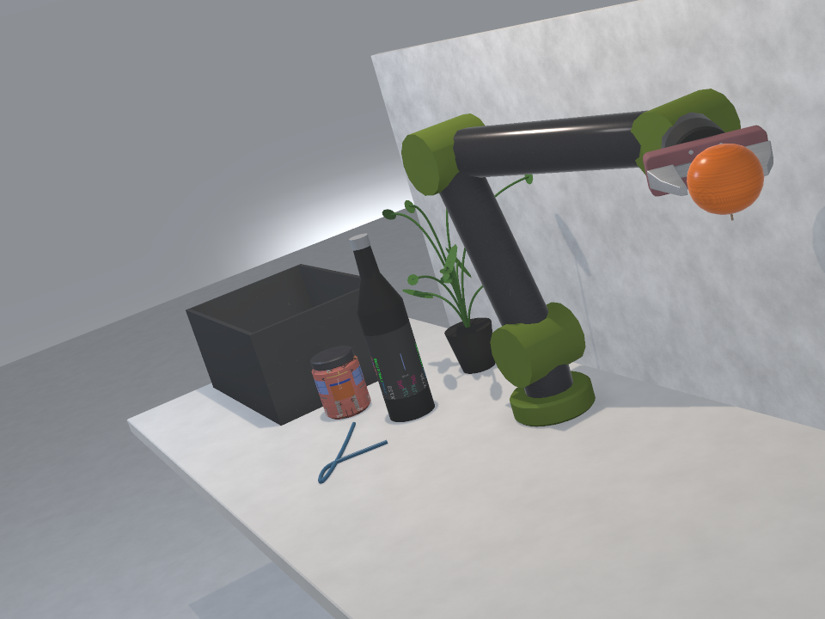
Question: From the bottle seen at column 390, row 340, how far is the jar seen at column 340, row 383? Use a full sentence.
Answer: A string stretched from the bottle seen at column 390, row 340 to the jar seen at column 340, row 383 would measure 0.16 meters.

Question: Which one's nearer, the point at column 650, row 114 or the bottle seen at column 390, row 340? Use a full sentence.
Answer: Of the two, the point at column 650, row 114 and the bottle seen at column 390, row 340, the one nearest the camera is the point at column 650, row 114.

Question: What depth does the camera see the jar seen at column 340, row 383 at? Use a full sentence.
Answer: The jar seen at column 340, row 383 is at a depth of 1.83 meters.

Question: Please tell me whether the point at column 642, row 373 or the point at column 530, row 405 is farther from the camera. Use a full sentence.
Answer: Seen from the camera, of the point at column 642, row 373 and the point at column 530, row 405 the further one is the point at column 642, row 373.

Question: What depth does the camera see the point at column 430, row 309 at? Use a full sentence.
Answer: The point at column 430, row 309 lies at roughly 4.69 meters from the camera.

Question: Hey, which is nearer the camera, the point at column 651, row 549 or the point at column 575, row 335? Use a full sentence.
Answer: Between the point at column 651, row 549 and the point at column 575, row 335, the one more in the foreground is the point at column 651, row 549.

Question: the depth at the point at column 455, row 329? Use a full sentence.
Answer: The point at column 455, row 329 has a depth from the camera of 1.89 meters.

